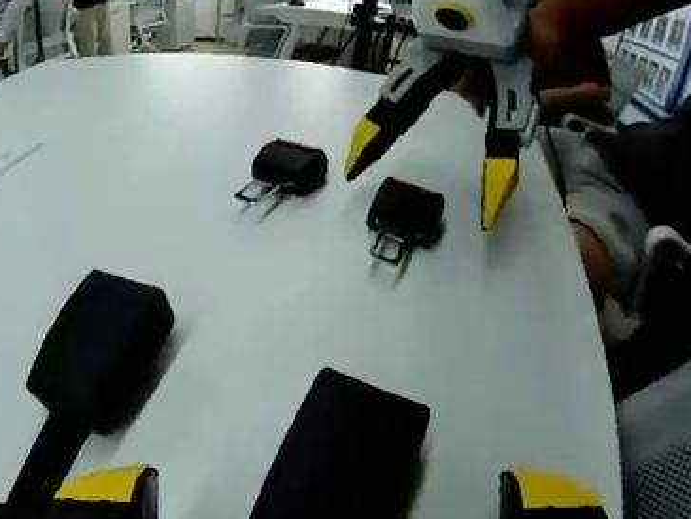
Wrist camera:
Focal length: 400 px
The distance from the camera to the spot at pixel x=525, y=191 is 372 mm.
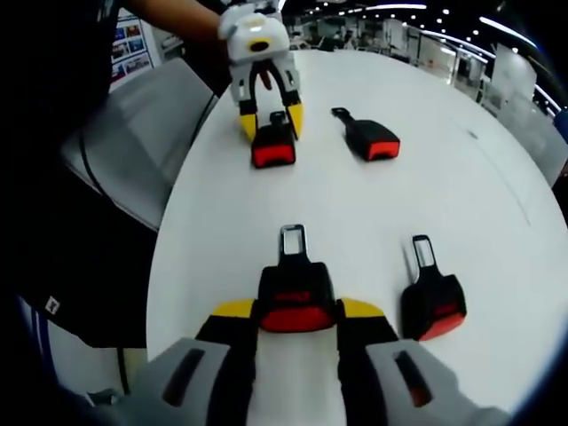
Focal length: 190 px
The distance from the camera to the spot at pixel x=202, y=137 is 295 mm.
